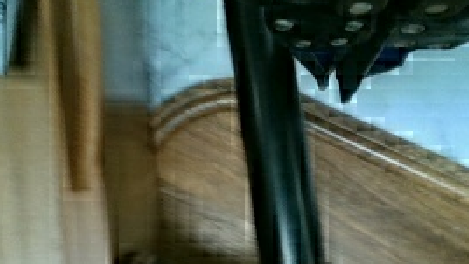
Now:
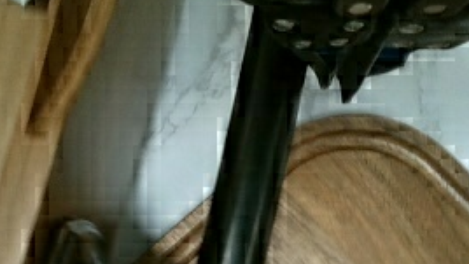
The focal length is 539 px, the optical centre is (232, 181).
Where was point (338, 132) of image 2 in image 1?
[181, 105]
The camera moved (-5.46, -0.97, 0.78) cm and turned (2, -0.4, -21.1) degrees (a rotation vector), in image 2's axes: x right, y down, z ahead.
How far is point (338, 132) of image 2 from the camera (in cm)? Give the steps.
Match in image 1: (181, 105)
Lens distortion: small
Without the rotation = (181, 105) rotated by (-2, 0.4, 21.1) degrees = (212, 111)
Disparity in x = 212 − 338 = -126 px
Pixels from centre = 212 − 232 = -20 px
Depth = (focal length × move right − pixels from centre × move ahead) / disparity = (539 × (-5.46) − (-20) × 0.78) / (-126) = (-2942.94 − (-15.6)) / (-126) = -2927.34 / (-126) = 23.2 cm
